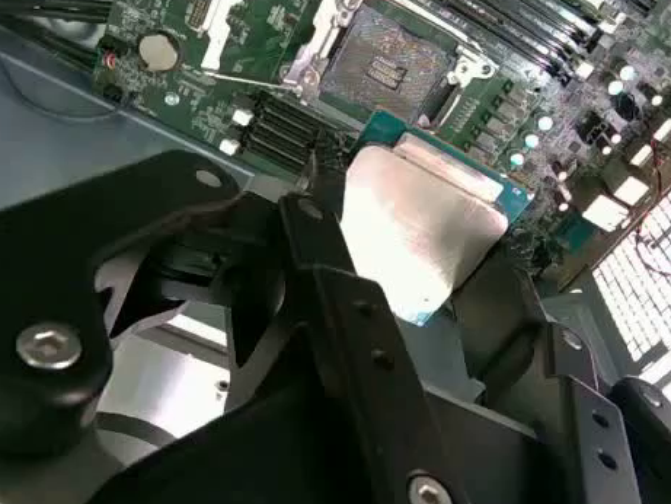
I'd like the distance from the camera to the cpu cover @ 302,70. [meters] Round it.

0.31

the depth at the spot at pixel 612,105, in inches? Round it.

13

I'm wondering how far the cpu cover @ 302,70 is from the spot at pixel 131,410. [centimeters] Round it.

25

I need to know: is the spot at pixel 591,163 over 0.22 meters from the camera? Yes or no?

Yes.

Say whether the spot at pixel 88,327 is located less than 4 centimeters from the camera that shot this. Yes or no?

No.

